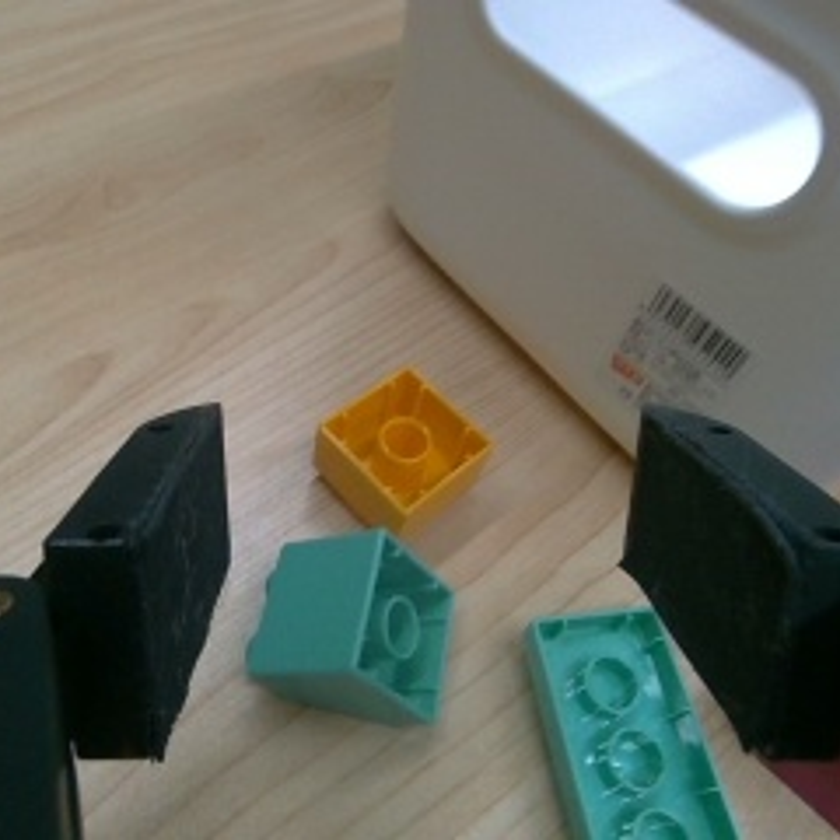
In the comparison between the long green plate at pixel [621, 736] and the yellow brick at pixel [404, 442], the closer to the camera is the long green plate.
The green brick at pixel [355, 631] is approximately 4.2 centimetres in width.
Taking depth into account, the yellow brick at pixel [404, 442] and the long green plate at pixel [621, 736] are 8.2 centimetres apart.
